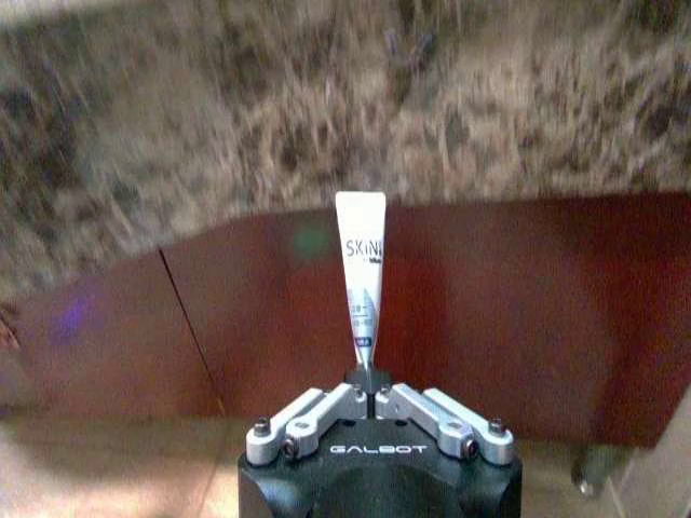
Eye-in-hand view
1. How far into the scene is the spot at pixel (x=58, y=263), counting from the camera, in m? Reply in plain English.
Its depth is about 0.340 m.
